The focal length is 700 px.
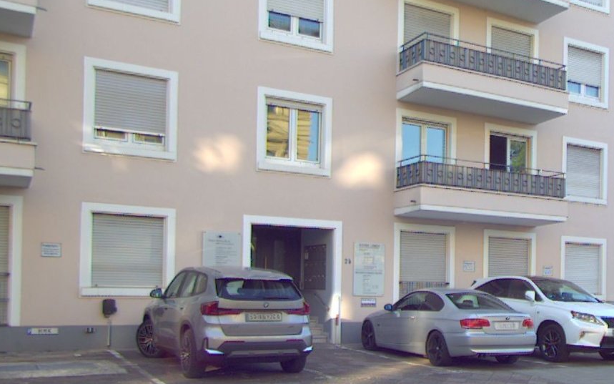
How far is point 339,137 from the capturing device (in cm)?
1641

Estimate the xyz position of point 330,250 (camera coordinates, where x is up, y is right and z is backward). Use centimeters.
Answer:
(-128, 57, -1610)

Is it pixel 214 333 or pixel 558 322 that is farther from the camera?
pixel 558 322

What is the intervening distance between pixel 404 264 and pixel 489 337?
17.4ft

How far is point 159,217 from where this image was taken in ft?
48.3

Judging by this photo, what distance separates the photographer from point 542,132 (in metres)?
18.9

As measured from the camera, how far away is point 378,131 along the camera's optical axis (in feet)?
55.2

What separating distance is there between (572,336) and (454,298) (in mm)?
2506

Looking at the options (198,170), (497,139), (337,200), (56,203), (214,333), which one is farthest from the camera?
(497,139)

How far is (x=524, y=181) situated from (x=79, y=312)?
10.4 m

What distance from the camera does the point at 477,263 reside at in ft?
57.9

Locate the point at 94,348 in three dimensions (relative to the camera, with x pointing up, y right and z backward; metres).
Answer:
(-2.79, -3.87, -13.40)

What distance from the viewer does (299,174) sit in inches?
628

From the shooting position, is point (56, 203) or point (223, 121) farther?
point (223, 121)

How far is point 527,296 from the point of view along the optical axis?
1382 cm

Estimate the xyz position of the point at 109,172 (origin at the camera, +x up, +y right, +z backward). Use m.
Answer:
(0.31, -3.74, -14.39)

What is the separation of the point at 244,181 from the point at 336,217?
226 cm

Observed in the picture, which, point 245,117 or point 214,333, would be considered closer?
point 214,333

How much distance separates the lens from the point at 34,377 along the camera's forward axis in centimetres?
988

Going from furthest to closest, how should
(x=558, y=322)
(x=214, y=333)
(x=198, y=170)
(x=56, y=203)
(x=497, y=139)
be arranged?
(x=497, y=139) > (x=198, y=170) > (x=56, y=203) > (x=558, y=322) > (x=214, y=333)

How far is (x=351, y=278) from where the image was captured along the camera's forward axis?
16.2m

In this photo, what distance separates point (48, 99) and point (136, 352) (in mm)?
4839

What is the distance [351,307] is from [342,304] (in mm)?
230
